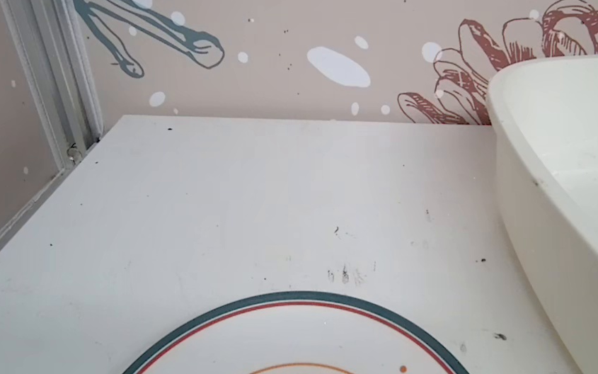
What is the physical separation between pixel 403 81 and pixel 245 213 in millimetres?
216

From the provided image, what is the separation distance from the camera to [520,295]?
0.279 m

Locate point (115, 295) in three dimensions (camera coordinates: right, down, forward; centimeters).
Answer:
(-11.1, 6.2, 29.8)

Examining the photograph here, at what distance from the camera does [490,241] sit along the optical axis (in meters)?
0.323

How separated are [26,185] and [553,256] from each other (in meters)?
0.452

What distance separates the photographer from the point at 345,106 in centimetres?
49.1

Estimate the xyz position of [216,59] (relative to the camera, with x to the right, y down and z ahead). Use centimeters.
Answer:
(-7.9, -11.5, 48.3)

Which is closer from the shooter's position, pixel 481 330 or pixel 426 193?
pixel 481 330

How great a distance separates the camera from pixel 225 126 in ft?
1.572

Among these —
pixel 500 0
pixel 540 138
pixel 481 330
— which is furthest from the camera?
pixel 500 0

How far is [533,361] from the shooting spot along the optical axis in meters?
0.241

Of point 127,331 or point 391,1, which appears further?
point 391,1

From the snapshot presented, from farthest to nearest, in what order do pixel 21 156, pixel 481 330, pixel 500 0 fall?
1. pixel 21 156
2. pixel 500 0
3. pixel 481 330

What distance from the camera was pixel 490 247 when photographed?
317 mm

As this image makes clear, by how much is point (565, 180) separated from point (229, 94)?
32.0 centimetres

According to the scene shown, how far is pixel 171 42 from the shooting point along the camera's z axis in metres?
0.479

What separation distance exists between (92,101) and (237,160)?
0.189 m

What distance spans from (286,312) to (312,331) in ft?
0.064

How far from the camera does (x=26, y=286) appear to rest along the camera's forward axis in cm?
30.7

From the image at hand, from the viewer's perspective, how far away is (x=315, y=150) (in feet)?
1.428

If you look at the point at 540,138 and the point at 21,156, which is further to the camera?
the point at 21,156

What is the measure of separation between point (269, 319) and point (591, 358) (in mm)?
161

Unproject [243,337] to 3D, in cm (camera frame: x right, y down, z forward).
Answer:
(-2.9, 7.6, 25.5)
